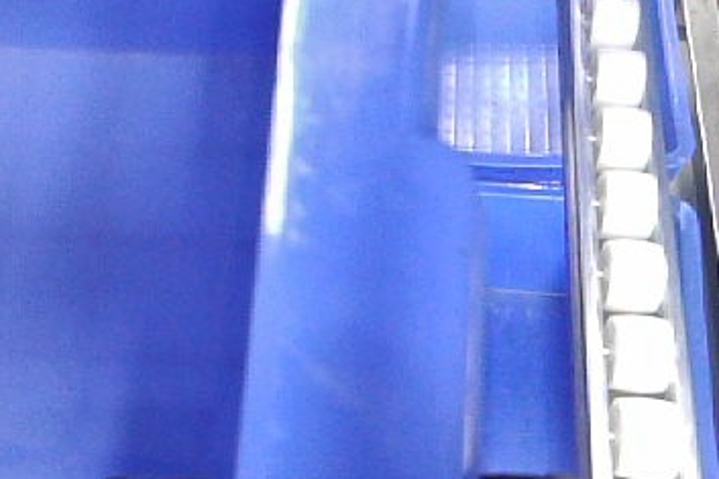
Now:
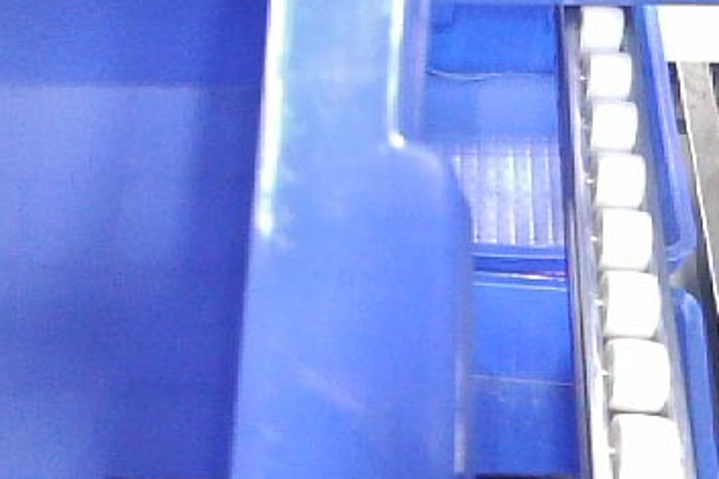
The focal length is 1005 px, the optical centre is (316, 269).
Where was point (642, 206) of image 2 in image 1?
[642, 105]
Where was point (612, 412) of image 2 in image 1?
[607, 313]
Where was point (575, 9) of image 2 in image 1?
out of view
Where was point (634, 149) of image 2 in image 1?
[635, 46]
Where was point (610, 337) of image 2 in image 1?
[606, 238]
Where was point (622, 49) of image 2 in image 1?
out of view
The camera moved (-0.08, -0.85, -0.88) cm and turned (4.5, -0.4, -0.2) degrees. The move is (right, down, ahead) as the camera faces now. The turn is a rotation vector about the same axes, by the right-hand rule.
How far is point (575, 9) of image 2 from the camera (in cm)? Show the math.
In image 1: out of view, so can't triangulate
Depth by eye: about 54.8 cm
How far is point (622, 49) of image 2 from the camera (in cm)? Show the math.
In image 1: out of view, so can't triangulate
Depth by eye: about 52.7 cm
